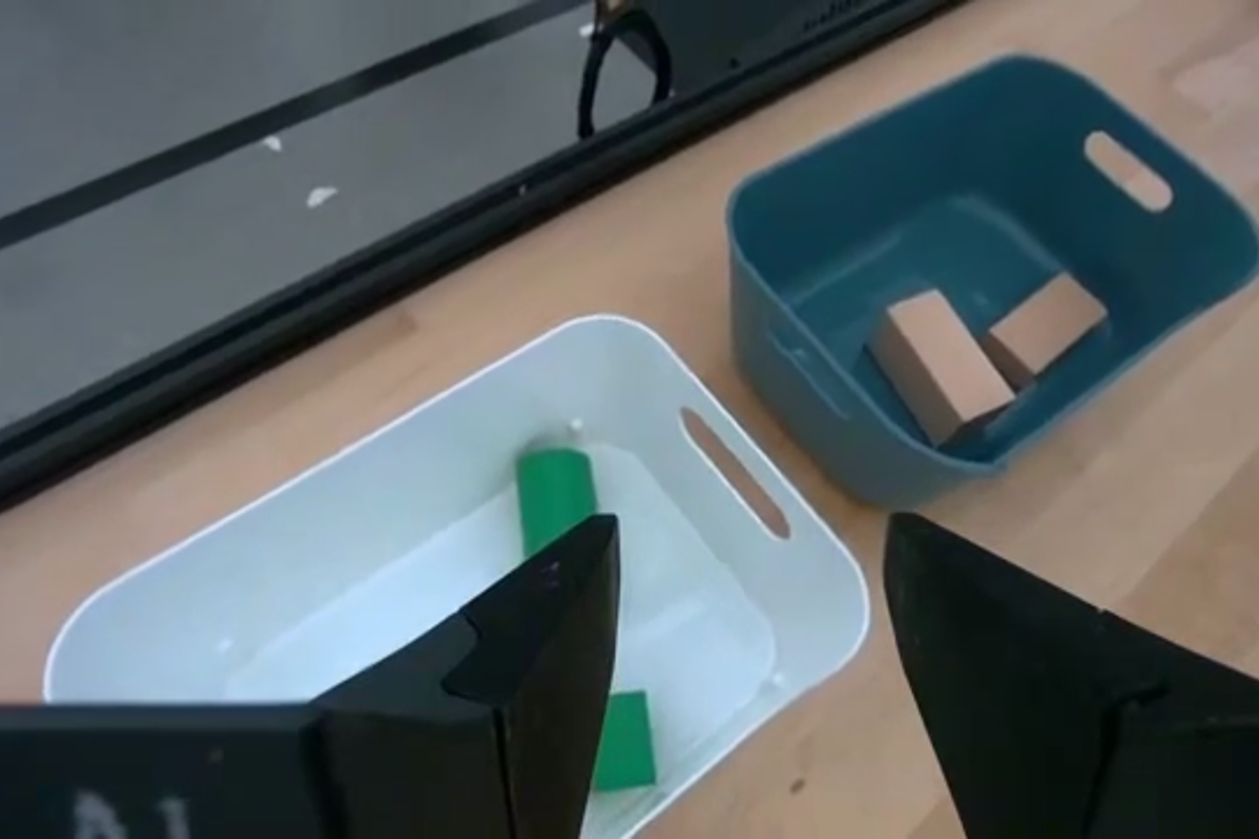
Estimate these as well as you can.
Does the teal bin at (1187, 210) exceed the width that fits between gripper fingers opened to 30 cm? no
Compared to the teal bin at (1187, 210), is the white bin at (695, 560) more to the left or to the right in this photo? left
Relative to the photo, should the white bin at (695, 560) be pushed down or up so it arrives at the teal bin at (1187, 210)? up
